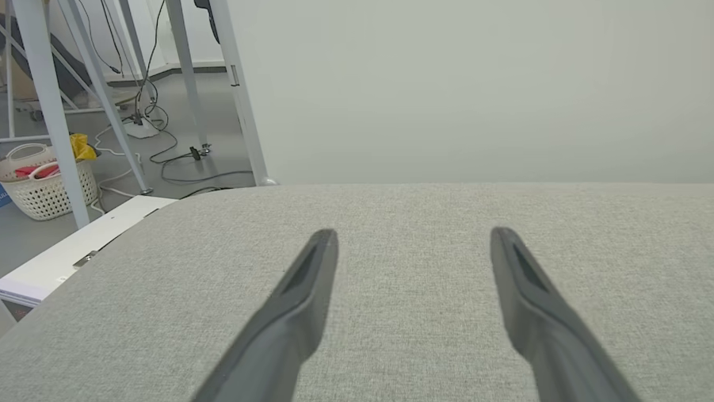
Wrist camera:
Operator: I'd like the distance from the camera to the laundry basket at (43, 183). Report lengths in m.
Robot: 1.249
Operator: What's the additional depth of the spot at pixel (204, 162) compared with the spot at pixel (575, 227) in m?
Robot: 1.255
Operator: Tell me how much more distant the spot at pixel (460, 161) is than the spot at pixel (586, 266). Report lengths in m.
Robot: 0.386
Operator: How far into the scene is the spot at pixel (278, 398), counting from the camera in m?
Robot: 0.068
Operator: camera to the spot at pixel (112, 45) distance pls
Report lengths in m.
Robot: 2.382
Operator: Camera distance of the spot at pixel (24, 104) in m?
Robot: 2.368
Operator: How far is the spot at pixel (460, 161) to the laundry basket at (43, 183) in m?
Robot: 1.277
